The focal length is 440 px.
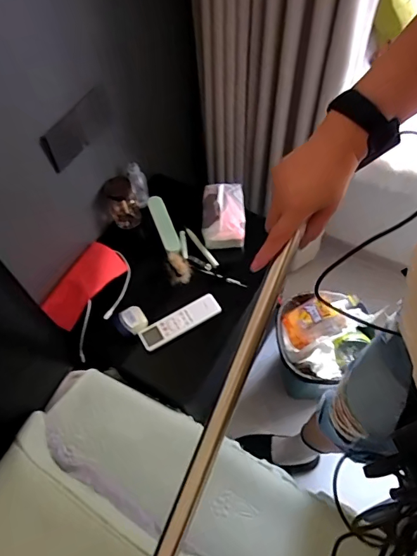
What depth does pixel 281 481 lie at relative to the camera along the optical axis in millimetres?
767

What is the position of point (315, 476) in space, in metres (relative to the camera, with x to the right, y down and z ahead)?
(0.284, 0.528, 1.170)

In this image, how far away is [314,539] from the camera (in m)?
0.695

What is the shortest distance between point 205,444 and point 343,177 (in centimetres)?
29.3

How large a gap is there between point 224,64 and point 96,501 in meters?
1.015

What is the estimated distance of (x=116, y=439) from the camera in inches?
31.14

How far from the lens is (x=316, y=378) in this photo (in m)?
1.061

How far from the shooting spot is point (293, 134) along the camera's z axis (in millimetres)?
1066

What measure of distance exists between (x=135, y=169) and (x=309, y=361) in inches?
24.26

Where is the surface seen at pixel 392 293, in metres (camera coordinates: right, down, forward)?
(0.455, 0.038, 1.088)

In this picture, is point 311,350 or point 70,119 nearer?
point 70,119

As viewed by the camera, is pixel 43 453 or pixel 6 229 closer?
pixel 43 453

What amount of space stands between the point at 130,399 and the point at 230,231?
0.414 m

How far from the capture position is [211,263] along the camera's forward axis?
38.87 inches

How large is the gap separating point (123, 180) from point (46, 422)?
52.9cm

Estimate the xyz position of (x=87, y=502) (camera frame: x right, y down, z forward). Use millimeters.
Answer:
(-195, 360, 705)

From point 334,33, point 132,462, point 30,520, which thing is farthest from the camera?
point 334,33

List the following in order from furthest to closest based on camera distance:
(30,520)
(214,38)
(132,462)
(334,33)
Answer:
1. (214,38)
2. (334,33)
3. (132,462)
4. (30,520)

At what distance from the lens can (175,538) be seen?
385 millimetres

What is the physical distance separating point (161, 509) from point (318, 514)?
260mm

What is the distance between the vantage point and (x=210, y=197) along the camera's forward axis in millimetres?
1008

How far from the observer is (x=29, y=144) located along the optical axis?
0.873 m

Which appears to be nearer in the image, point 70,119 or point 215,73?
point 70,119
